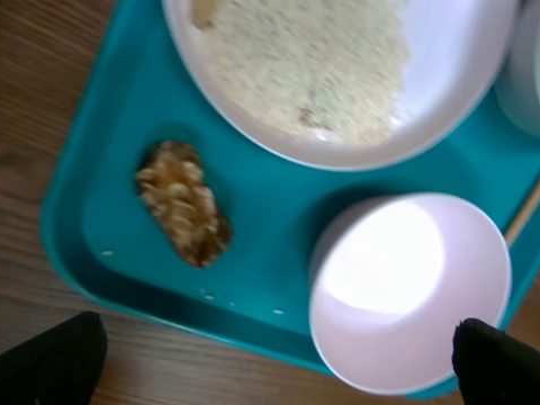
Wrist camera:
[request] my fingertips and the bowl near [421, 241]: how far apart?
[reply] approx 0.167 metres
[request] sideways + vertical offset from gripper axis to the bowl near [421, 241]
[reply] 0.091 metres to the right, 0.053 metres down
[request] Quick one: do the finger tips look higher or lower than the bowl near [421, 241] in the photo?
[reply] lower
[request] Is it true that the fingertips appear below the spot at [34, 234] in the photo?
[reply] yes
